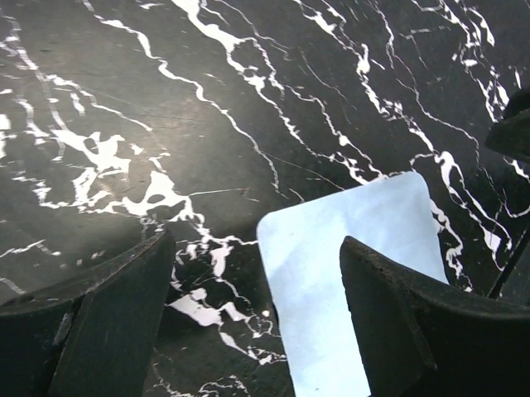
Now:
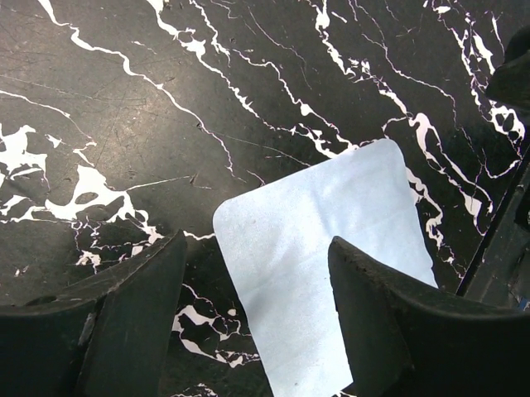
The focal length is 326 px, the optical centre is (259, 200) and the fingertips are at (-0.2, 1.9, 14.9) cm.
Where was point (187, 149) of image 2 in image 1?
[241, 165]
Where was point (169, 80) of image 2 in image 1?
[232, 107]
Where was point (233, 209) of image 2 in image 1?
[275, 221]
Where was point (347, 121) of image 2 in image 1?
[379, 153]
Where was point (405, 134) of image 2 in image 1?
[430, 169]
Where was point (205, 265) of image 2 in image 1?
[247, 267]
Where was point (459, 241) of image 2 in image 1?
[477, 273]
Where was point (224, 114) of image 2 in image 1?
[275, 139]
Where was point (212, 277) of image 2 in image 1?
[252, 279]
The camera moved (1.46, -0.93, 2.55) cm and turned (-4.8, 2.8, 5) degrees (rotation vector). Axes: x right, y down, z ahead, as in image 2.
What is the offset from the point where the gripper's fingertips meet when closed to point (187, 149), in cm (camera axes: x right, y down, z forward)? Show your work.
Same point in image 1: (241, 165)
Lens distortion: small
With the camera's turn undone = (241, 165) rotated by (4.8, -2.8, -5) degrees = (220, 139)
Shift in x = 220 - 187 = 33 px
Pixels from centre = 220 - 259 = -39 px
Depth = (focal length * move right - pixels from centre * move ahead) / shift = (326 * 1.46 - (-39) * 2.55) / 33 = (475.96 - (-99.45)) / 33 = 575.41 / 33 = 17.4 cm
Right of the camera = (x - centre x) * depth / focal length = (187 - 259) * 17.4 / 326 = -3.8 cm
Down from the camera = (y - centre y) * depth / focal length = (149 - 200) * 17.4 / 326 = -2.7 cm
Offset = (right, down, depth) - fingertips = (-3.8, -2.7, 17.4) - (-0.2, 1.9, 14.9) = (-3.6, -4.6, 2.5) cm
Would closing now pinch that exact spot? no
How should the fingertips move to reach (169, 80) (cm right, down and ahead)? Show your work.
Same point in image 1: (232, 107)
Lens distortion: small
With the camera's turn undone = (232, 107) rotated by (4.8, -2.8, -5) degrees = (205, 80)
Shift in x = 205 - 169 = 36 px
Pixels from centre = 205 - 259 = -54 px
Depth = (focal length * move right - pixels from centre * move ahead) / shift = (326 * 1.46 - (-54) * 2.55) / 36 = (475.96 - (-137.7)) / 36 = 613.66 / 36 = 17.0 cm
Right of the camera = (x - centre x) * depth / focal length = (169 - 259) * 17.0 / 326 = -4.7 cm
Down from the camera = (y - centre y) * depth / focal length = (80 - 200) * 17.0 / 326 = -6.3 cm
Offset = (right, down, depth) - fingertips = (-4.7, -6.3, 17.0) - (-0.2, 1.9, 14.9) = (-4.5, -8.2, 2.1) cm
Would closing now pinch that exact spot? no
